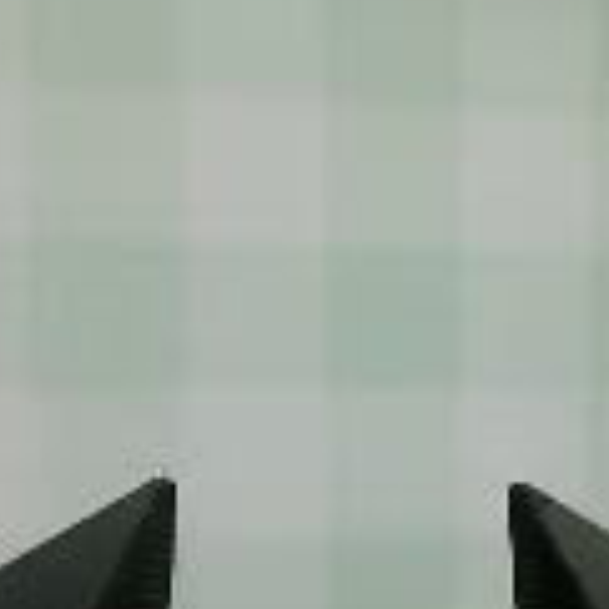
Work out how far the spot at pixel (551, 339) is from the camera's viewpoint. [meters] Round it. Approx. 0.34 metres
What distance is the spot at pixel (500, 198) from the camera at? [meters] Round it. Approx. 0.34 metres
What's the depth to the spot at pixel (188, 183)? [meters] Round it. Approx. 0.33 metres
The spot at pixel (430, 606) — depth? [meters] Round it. Approx. 0.34 metres
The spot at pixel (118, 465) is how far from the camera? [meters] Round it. Approx. 0.33 metres
